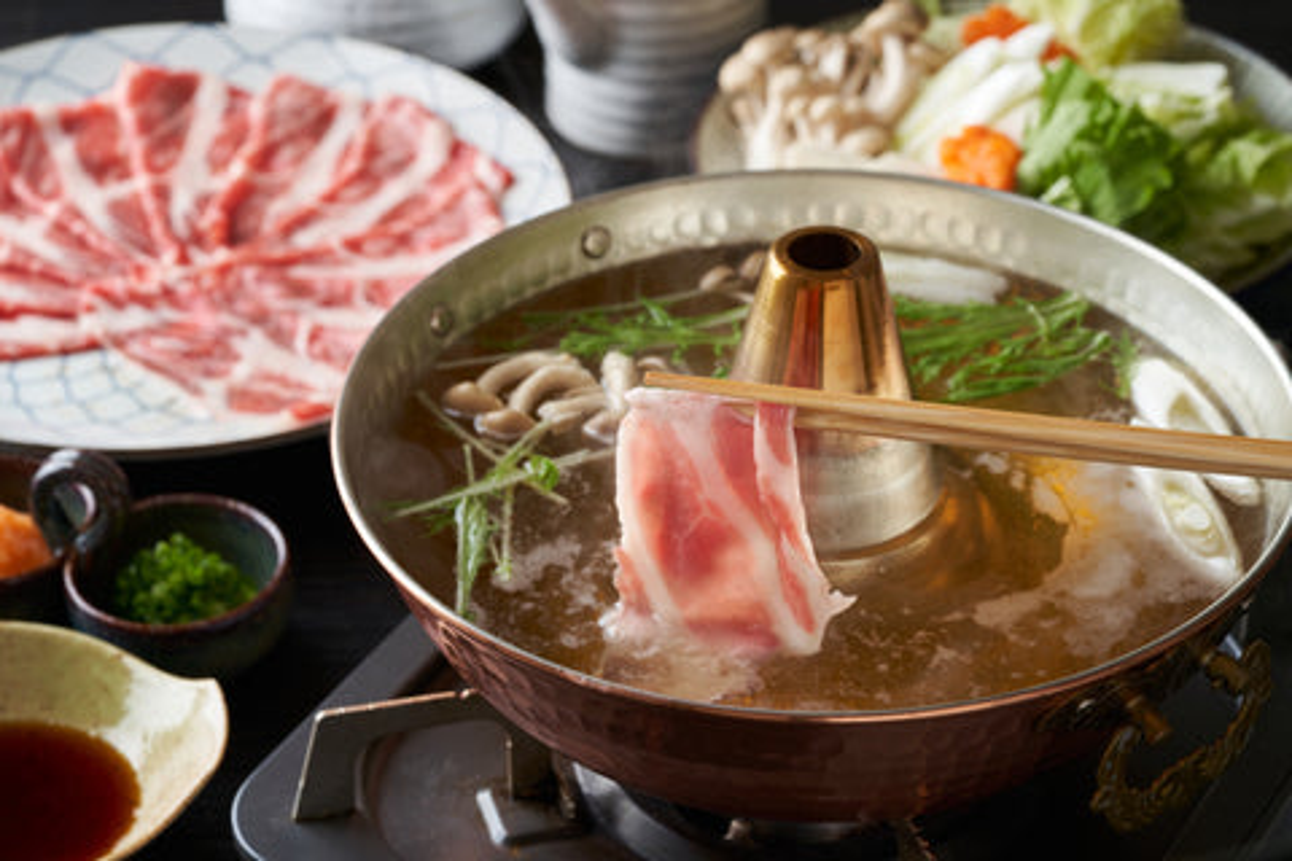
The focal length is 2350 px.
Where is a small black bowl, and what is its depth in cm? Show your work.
Position in the image: (138, 526)
Edges: (33, 485), (278, 636)
Size in the image = √((278 - 33)² + (636 - 485)²) = 288 px
Real size ≈ 9.7 cm
Depth = focal length · real size / size in the image = 2350 · 9.7 / 288 = 79.1 cm
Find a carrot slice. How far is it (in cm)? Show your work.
Position in the image: (981, 157)
Edges: (938, 149), (1016, 165)
Size in the image = √((1016 - 938)² + (165 - 149)²) = 80 px
Real size ≈ 3.3 cm
Depth = focal length · real size / size in the image = 2350 · 3.3 / 80 = 96.9 cm
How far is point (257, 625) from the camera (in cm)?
77.8
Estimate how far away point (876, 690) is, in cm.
62.5
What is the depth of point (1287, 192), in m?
0.950
